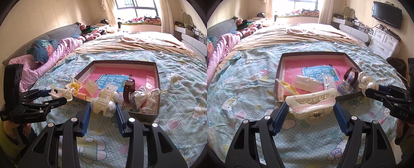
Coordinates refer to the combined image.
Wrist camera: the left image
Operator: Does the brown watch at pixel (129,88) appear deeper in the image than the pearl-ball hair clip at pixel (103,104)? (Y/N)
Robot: Y
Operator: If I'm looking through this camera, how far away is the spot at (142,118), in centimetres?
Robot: It's roughly 15.1 centimetres from the lens.
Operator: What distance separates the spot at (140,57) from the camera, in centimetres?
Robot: It's 38.9 centimetres away.
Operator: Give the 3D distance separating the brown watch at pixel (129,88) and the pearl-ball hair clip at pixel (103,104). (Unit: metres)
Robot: 0.084 metres
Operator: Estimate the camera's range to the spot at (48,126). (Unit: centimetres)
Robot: It's roughly 5.7 centimetres from the lens.
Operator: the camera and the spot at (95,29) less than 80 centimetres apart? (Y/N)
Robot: N
